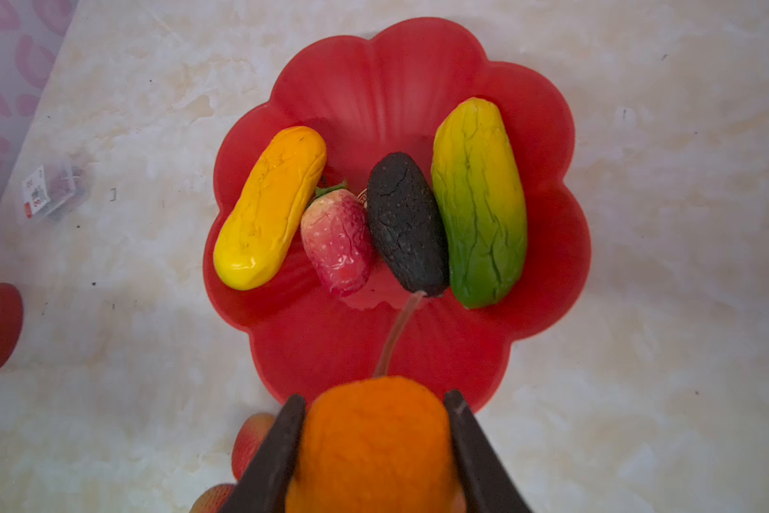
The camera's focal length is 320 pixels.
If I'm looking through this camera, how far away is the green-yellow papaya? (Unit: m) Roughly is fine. about 0.19 metres
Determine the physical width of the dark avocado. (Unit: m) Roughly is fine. about 0.05 metres
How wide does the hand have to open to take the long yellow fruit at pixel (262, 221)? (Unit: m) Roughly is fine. about 0.04 metres
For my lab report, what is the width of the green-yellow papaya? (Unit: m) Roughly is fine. about 0.05 metres
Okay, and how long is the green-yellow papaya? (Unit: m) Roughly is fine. about 0.12 metres
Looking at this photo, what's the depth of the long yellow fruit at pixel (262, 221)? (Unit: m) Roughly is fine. about 0.21 metres
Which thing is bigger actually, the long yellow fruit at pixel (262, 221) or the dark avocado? the long yellow fruit
